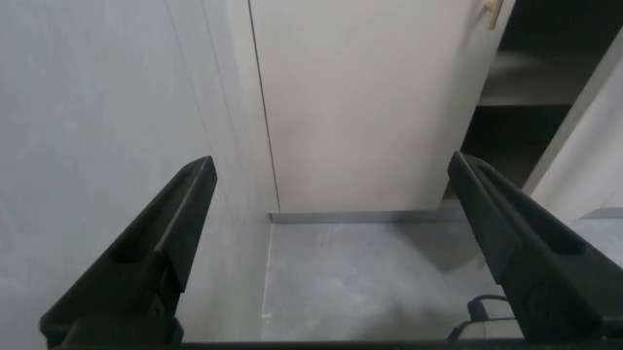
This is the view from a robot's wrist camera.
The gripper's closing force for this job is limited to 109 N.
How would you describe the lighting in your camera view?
Dim, with dark shadows

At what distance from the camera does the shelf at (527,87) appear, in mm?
624

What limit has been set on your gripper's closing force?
The closing force is limited to 109 N.

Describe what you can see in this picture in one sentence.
Two dark gripper fingers are in front of a pale cabinet with an open door showing dark shelves, above a grey floor with a black cable at the lower right.

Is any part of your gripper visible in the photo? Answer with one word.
Yes

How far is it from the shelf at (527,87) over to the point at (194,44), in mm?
630

